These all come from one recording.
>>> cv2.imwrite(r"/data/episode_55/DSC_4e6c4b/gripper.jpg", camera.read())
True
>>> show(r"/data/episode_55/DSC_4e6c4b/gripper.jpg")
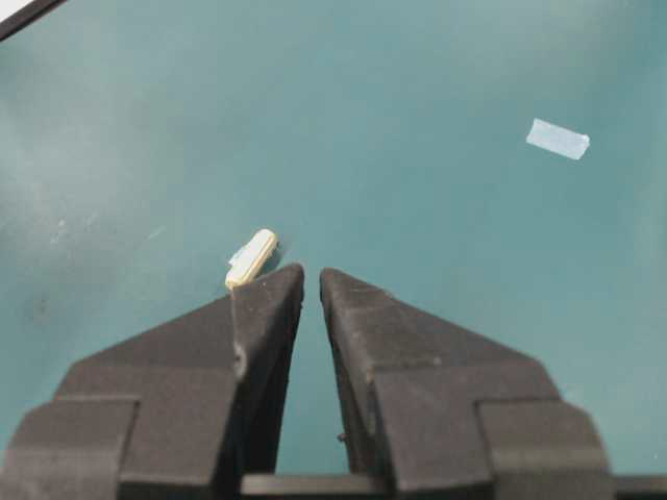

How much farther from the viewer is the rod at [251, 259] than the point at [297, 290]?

10.0 cm.

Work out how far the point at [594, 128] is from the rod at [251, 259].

19.0 cm.

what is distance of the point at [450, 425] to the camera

7.8 cm.

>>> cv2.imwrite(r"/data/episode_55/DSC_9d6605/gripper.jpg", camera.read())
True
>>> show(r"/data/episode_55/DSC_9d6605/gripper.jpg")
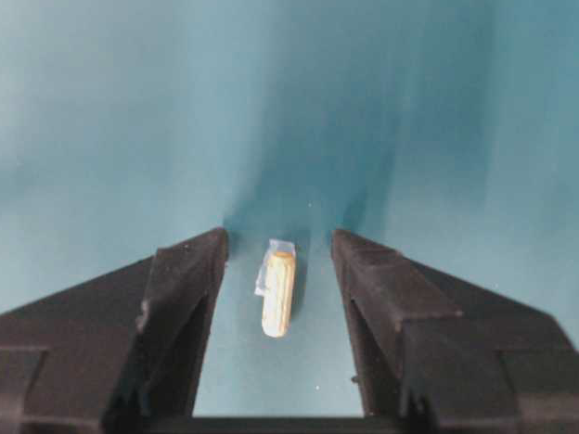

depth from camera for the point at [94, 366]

7.9 cm.

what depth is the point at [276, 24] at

16.8 cm.

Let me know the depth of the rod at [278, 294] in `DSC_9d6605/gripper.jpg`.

18.0 cm.

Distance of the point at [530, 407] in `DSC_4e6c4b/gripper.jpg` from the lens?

7.7 cm.

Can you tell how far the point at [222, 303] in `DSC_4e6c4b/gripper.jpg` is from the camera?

11.9 cm.

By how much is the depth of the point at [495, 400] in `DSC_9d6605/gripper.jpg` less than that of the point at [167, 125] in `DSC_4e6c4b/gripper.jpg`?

18.7 cm.

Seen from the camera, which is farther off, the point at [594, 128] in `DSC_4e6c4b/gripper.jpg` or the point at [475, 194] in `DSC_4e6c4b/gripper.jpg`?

The point at [594, 128] in `DSC_4e6c4b/gripper.jpg`.

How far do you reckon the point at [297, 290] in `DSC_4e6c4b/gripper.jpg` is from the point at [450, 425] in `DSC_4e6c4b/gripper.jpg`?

5.6 cm.

